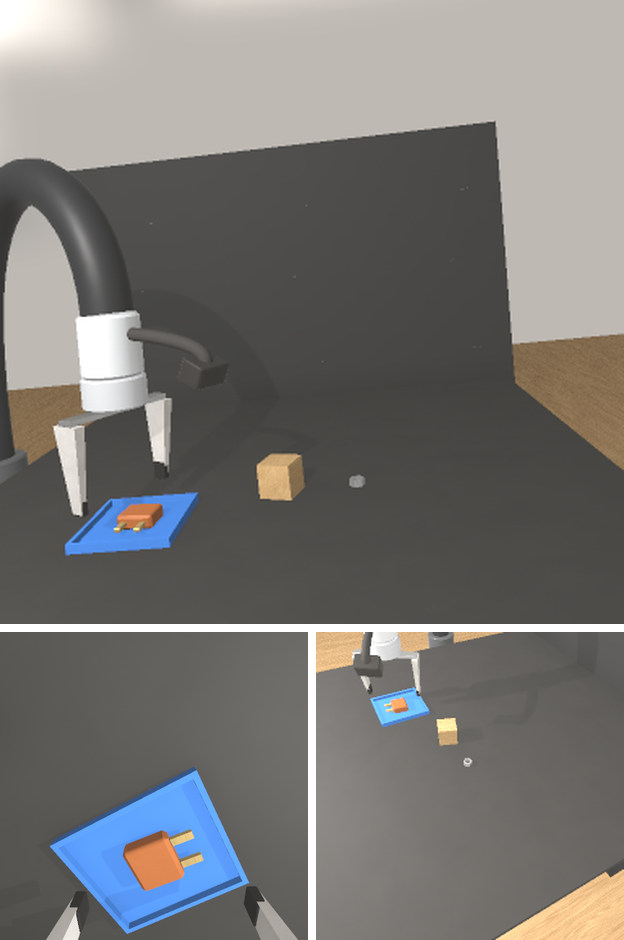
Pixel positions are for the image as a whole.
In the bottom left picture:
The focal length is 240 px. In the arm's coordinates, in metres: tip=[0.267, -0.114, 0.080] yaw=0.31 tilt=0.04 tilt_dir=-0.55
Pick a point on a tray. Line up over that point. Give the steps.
Tray: at (139, 822)
Going straight down, the gripper lands at: (165, 879)
Gap right in the picture: about -0.018 m
Gap up in the picture: about 0.042 m
Picture right, in the arm's axes = (cos(yaw), sin(yaw)) = (cos(0.31), sin(0.31)) = (0.952, 0.305)
Picture up, in the arm's axes = (-sin(yaw), cos(yaw)) = (-0.305, 0.952)
Move = gap right * picture right + gap up * picture up = -0.018 * (0.952, 0.305) + 0.042 * (-0.305, 0.952) = (-0.030, 0.034) m
Target = tip + move = (0.267, -0.114) + (-0.030, 0.034) = (0.237, -0.080) m
Length of the move = sqrt((-0.030)^2 + 0.034^2) = 0.045 m
Lined up already (within 0.02 m)? 0.045 >= 0.02, so no
